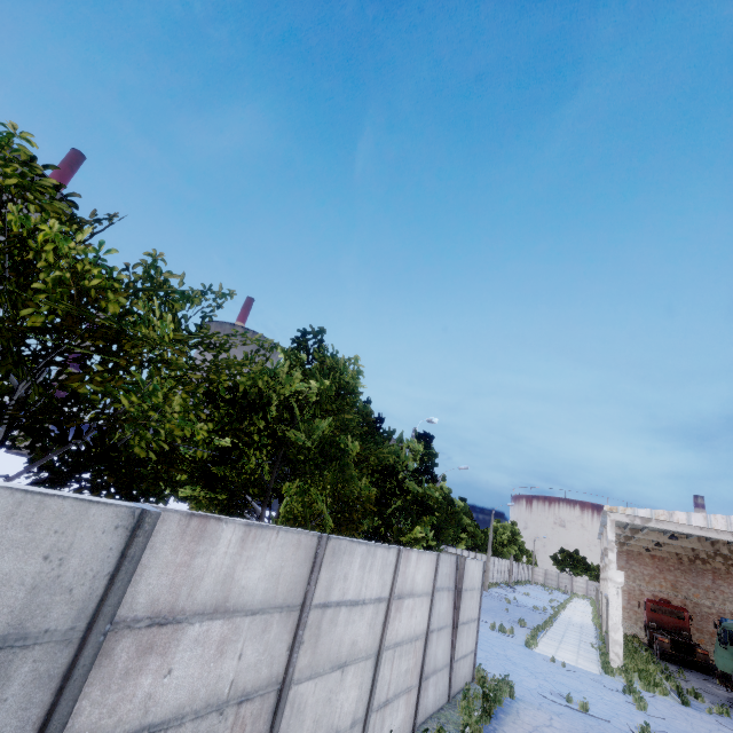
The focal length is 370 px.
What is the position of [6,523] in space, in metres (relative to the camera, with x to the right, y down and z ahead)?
(-2.36, 1.03, 2.40)

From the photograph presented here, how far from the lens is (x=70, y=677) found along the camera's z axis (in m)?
2.69

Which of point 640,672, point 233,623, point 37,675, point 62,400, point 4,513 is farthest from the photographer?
point 640,672

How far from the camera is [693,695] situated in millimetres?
18422

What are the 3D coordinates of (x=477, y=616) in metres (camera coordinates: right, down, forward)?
(3.94, 8.92, 13.06)

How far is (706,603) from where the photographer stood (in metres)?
32.8

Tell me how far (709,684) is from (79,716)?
113 ft

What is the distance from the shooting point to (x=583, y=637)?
2770cm

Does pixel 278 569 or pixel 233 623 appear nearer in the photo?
pixel 233 623

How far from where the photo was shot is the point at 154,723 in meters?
3.37

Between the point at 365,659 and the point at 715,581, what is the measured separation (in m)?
43.7

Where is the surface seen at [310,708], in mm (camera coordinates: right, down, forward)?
(-791, 4868, 5219)

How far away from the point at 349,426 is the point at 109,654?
9211mm

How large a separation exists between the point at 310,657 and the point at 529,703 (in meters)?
11.3

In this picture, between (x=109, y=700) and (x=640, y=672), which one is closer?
(x=109, y=700)

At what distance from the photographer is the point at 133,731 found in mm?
3217

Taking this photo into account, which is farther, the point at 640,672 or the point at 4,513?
the point at 640,672

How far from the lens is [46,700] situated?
103 inches

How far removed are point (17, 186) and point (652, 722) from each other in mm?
22086

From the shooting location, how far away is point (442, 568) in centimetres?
1069

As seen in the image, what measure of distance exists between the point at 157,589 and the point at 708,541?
33946 mm

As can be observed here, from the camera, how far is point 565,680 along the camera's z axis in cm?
1538

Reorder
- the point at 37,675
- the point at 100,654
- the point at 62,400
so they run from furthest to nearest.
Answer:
the point at 62,400, the point at 100,654, the point at 37,675
